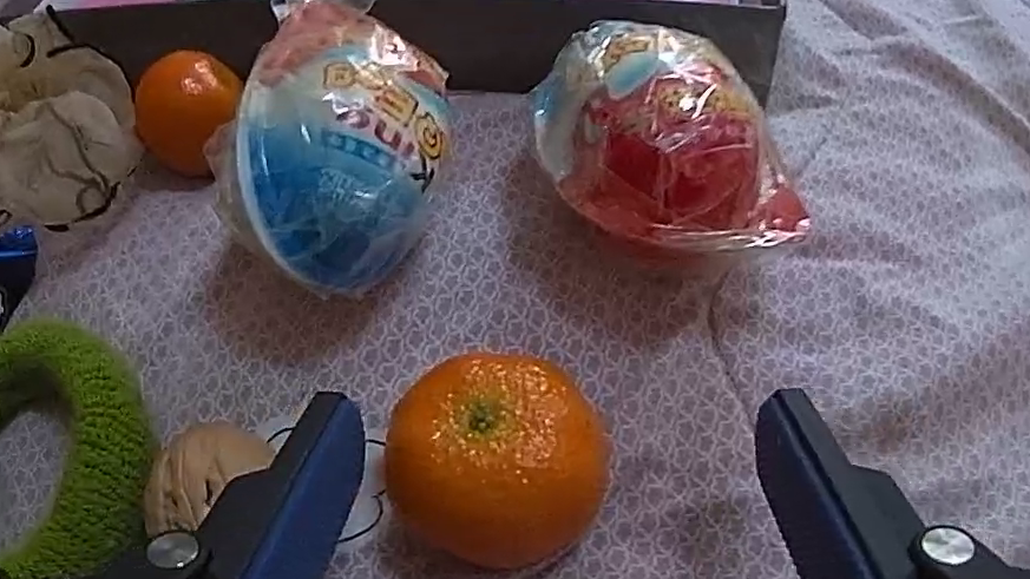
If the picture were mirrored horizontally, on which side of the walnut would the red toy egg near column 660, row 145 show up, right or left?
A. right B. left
B

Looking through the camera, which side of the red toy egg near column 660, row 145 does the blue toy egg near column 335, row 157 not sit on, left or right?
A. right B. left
A

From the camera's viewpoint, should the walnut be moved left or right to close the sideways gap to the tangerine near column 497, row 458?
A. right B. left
A

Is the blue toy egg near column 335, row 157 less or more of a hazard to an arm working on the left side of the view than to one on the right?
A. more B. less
A

